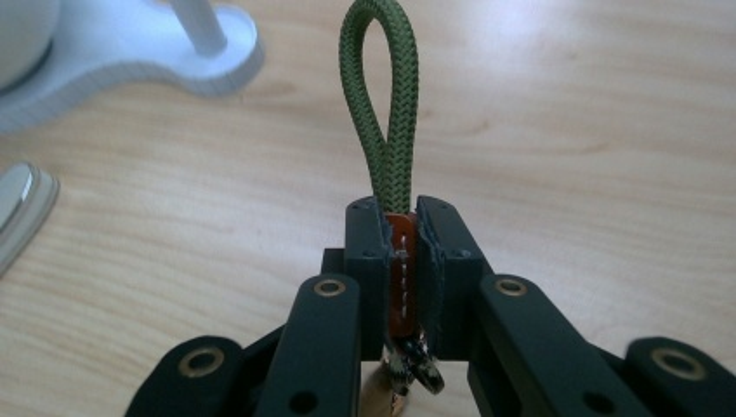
viewer distance to the spot at pixel column 122, row 238 (centimetres)	19.6
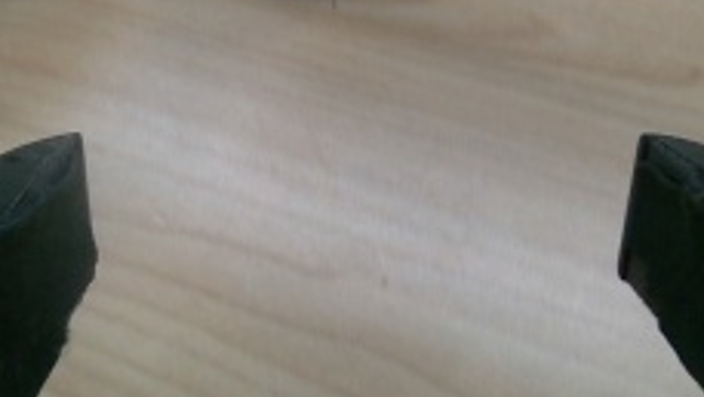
viewer distance to the spot at pixel column 647, row 386 (centimetres)	18.6
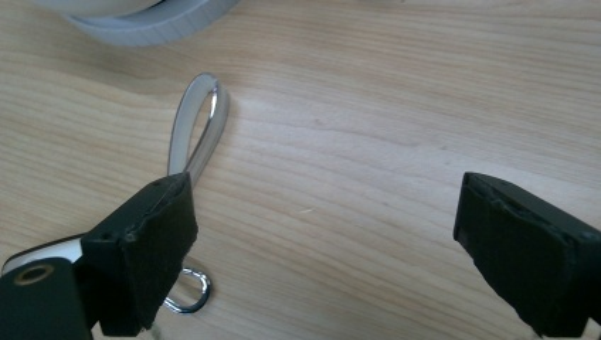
viewer distance to the spot at pixel column 332, row 173 (centimetres)	16.1
